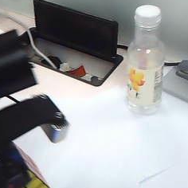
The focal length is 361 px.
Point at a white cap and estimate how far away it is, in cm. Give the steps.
Location: (147, 16)
Endpoints: (135, 16), (160, 16)
Size in pixels = 160 - 135 = 25 px
Physical size ~ 4.0 cm
Distance from the camera = focal length * physical size / size in pixels = 361 * 4.0 / 25 = 57.8 cm
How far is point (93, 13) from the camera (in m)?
0.84
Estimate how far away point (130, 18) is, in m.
0.79
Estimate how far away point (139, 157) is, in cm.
61.7
